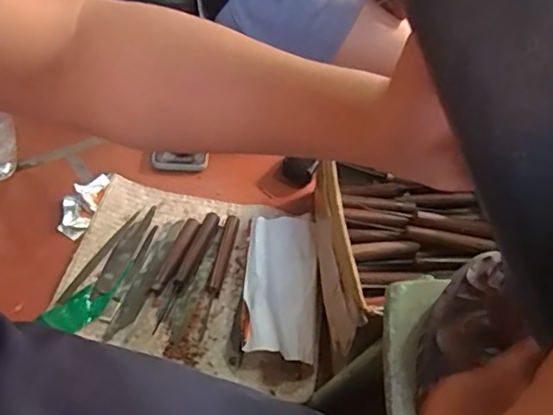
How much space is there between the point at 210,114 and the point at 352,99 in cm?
8.3

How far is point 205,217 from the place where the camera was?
754 millimetres

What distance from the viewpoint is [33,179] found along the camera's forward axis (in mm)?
797

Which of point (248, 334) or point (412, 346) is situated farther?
point (248, 334)

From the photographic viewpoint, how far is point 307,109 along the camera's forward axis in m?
0.254

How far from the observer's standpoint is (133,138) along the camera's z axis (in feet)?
1.069

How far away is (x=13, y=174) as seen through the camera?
791 millimetres

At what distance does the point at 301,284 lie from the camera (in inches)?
26.83

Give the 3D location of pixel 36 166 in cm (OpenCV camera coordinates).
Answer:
(-33.1, -5.6, 81.0)

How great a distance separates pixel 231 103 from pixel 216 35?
4.1 centimetres

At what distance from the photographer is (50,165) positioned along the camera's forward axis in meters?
0.819

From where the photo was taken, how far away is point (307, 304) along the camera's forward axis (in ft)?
2.190

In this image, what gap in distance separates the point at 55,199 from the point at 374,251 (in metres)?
0.415

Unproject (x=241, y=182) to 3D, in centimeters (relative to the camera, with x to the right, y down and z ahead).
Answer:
(-4.9, -3.5, 83.1)

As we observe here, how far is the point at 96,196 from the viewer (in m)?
0.762

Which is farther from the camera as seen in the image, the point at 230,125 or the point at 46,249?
the point at 46,249

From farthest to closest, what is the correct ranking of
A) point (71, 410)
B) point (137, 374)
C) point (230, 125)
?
point (137, 374), point (71, 410), point (230, 125)

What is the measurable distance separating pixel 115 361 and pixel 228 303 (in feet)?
1.012

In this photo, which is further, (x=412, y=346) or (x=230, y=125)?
(x=412, y=346)

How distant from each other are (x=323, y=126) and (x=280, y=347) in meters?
0.414

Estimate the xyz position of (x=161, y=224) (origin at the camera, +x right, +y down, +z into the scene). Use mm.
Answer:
(-148, 22, 757)

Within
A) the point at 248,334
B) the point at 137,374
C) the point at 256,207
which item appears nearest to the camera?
the point at 137,374

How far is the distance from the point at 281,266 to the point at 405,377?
13.80 inches
